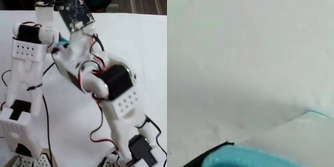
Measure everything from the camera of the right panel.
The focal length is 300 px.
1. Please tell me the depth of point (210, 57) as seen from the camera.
250 millimeters
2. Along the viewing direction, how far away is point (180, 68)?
249 millimeters
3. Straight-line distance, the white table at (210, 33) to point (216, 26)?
8 millimeters
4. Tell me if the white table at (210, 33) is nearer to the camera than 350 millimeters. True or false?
true
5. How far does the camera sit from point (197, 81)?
250 millimeters
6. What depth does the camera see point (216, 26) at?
250 millimeters
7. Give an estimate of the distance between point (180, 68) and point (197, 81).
17 millimeters
